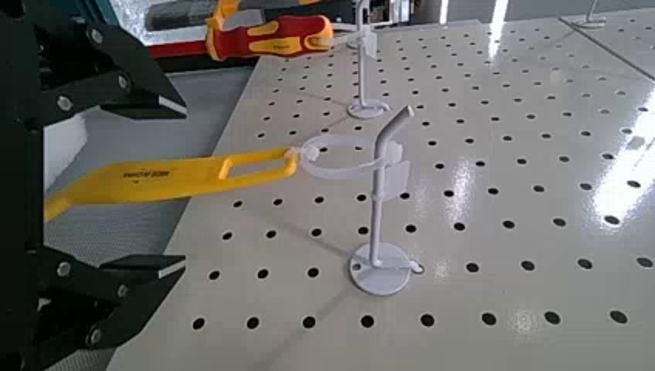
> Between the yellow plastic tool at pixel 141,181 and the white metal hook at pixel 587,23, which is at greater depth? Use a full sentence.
Of the pair the yellow plastic tool at pixel 141,181 and the white metal hook at pixel 587,23, the one farther out is the white metal hook.
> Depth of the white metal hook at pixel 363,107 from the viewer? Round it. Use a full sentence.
The estimated depth of the white metal hook at pixel 363,107 from the camera is 31cm.
